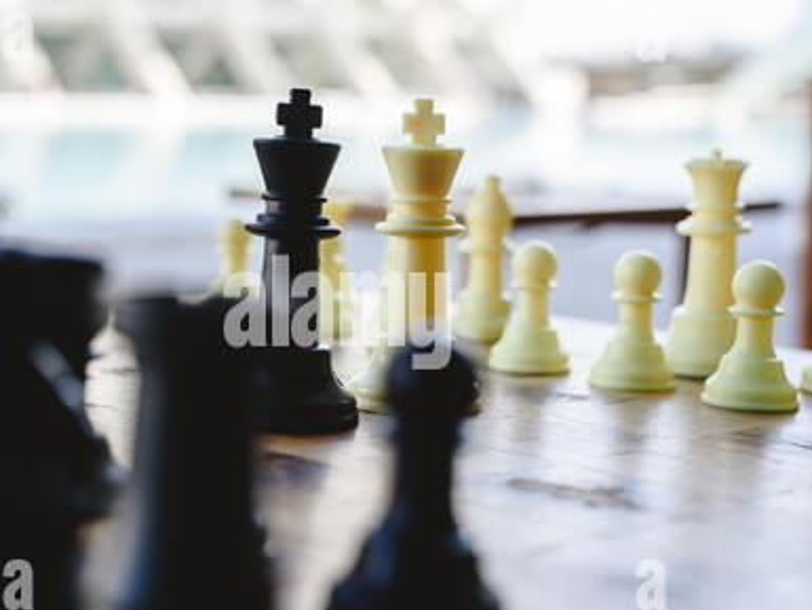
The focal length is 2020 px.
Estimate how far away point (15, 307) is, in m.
0.416
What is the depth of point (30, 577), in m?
0.409
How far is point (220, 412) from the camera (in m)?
0.409
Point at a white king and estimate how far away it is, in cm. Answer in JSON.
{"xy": [414, 245], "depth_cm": 61.4}
